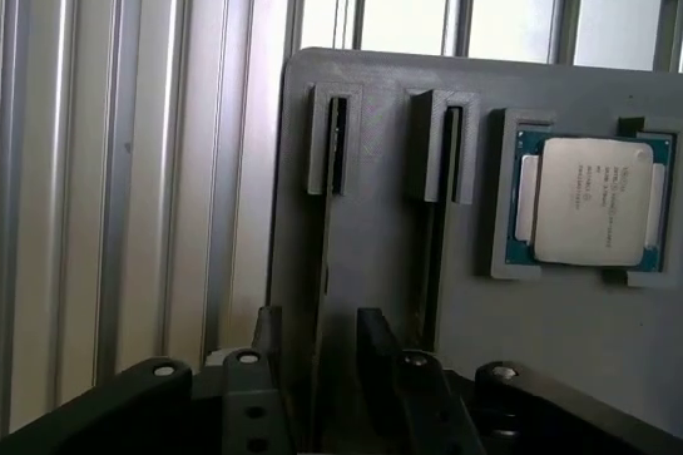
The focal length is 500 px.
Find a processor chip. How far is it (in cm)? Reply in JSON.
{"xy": [589, 199], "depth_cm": 16.1}
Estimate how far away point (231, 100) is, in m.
0.182
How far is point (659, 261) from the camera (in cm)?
16.7
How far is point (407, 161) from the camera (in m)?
0.173
